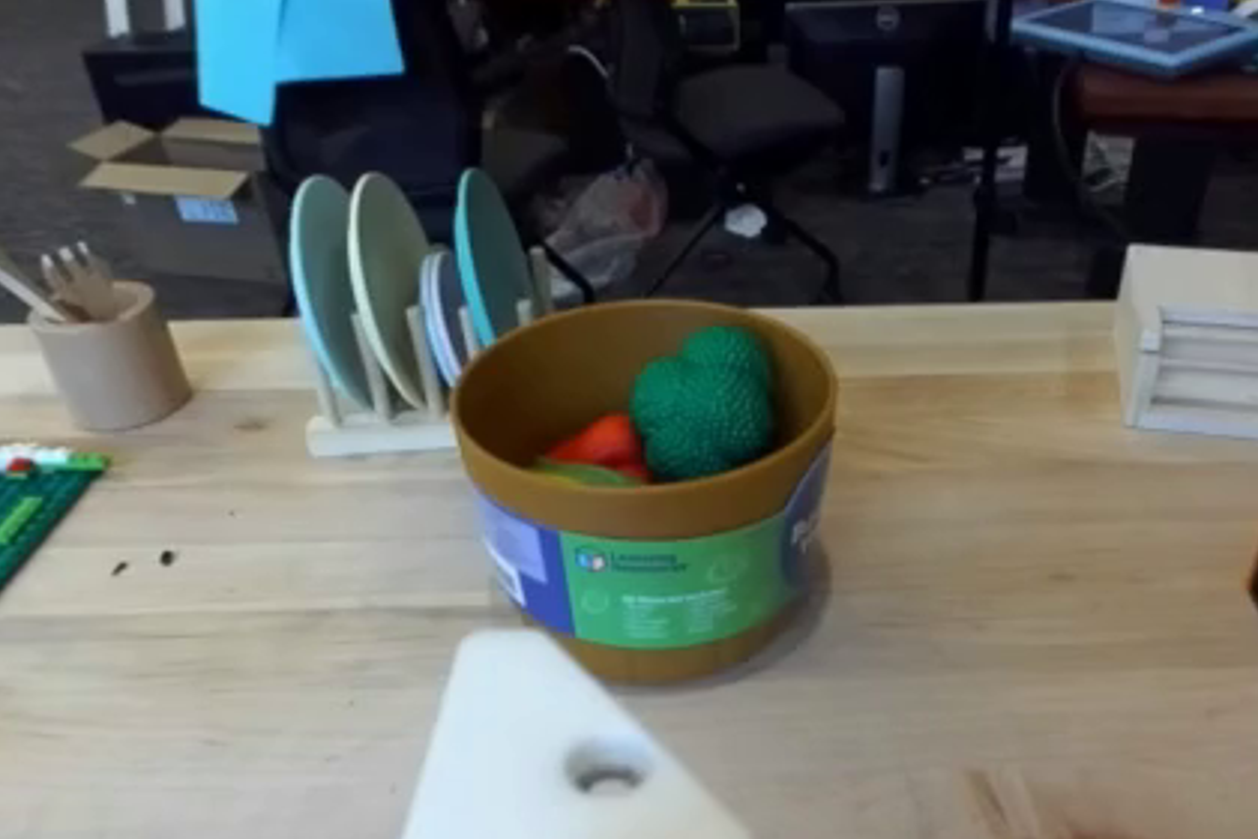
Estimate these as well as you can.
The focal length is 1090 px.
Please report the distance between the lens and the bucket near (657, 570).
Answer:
Close to 14.3 inches.
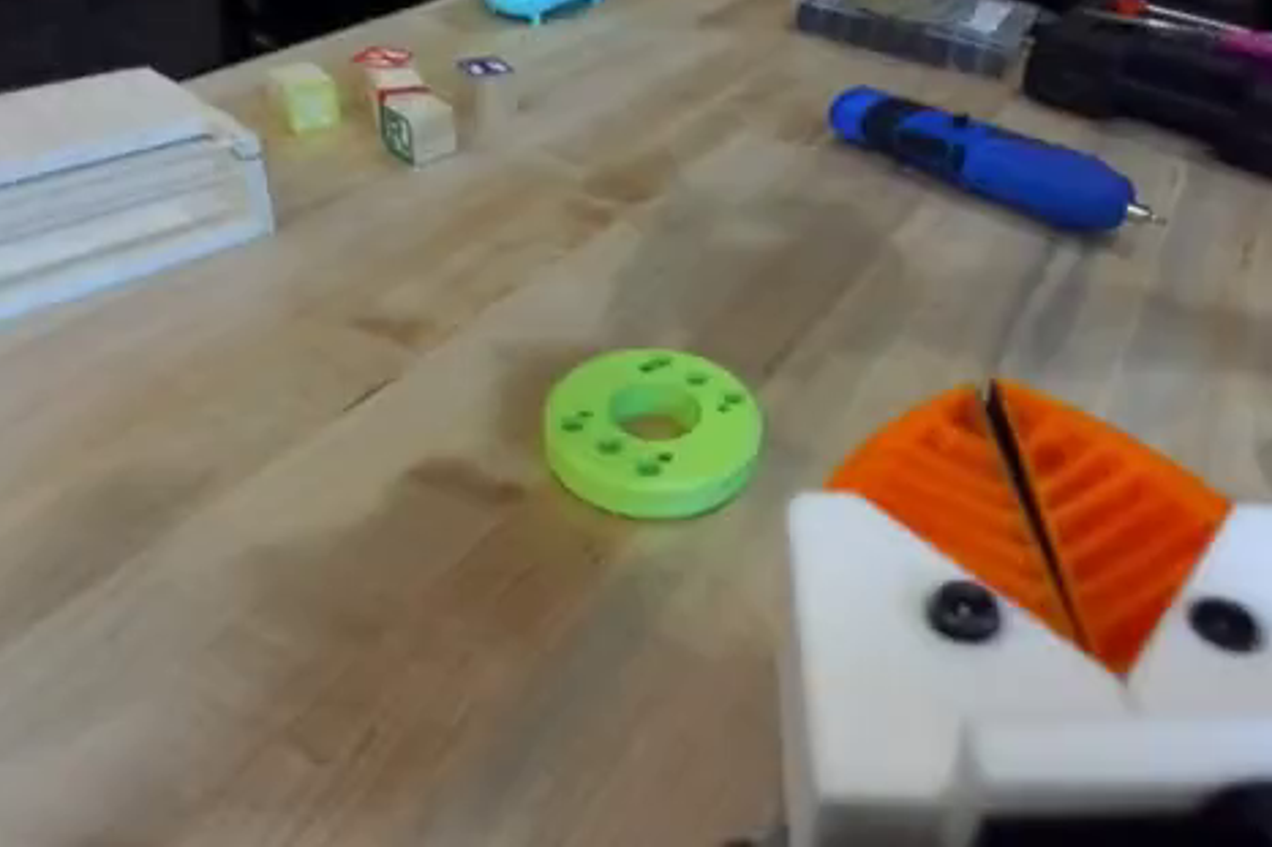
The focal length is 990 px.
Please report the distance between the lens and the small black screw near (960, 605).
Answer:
Close to 4.3 inches.
